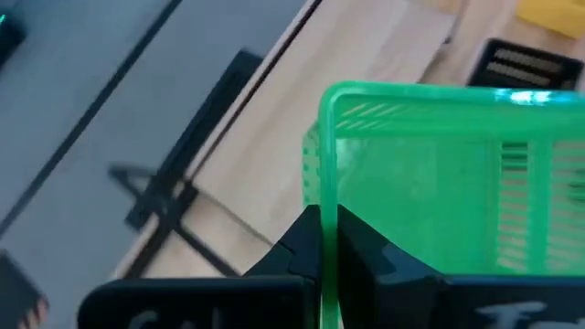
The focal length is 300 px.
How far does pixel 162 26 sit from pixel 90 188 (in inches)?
41.12

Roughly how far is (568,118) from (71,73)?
94.17 inches

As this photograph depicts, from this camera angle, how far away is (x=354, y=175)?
15.9cm

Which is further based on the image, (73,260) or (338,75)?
(73,260)

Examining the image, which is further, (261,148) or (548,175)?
(261,148)

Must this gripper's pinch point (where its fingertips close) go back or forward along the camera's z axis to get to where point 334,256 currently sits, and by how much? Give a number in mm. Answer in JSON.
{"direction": "back", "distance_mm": 24}

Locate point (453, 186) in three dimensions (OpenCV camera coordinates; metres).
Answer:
(0.091, 0.011, 0.170)

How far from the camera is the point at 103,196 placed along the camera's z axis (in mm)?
1564

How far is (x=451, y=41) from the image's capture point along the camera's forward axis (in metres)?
0.453

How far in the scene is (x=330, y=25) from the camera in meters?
0.460

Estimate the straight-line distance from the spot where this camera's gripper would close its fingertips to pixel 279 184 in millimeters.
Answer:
298

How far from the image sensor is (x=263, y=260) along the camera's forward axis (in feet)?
0.216

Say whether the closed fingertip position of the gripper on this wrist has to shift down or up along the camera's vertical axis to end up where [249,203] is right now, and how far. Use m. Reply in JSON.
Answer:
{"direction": "down", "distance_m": 0.030}

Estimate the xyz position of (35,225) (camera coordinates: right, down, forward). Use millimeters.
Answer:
(-1437, 320, 1616)

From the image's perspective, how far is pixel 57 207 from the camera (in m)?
1.614

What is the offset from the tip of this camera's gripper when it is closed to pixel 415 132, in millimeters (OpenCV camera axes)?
(55, -38, 50)

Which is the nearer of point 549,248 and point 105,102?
point 549,248

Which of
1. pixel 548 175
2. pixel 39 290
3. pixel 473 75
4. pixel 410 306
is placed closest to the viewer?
pixel 410 306

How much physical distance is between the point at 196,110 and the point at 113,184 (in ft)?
1.946

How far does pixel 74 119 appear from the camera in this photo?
5.757ft

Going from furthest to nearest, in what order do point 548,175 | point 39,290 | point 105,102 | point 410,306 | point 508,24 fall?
point 105,102, point 39,290, point 508,24, point 548,175, point 410,306

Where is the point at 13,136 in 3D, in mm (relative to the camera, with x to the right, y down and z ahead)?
(-1766, -193, 1833)

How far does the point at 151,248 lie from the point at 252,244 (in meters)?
0.160

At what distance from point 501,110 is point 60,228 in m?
2.012

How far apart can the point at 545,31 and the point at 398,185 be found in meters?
0.455

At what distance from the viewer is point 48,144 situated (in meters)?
1.748

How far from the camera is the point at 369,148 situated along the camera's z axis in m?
0.160
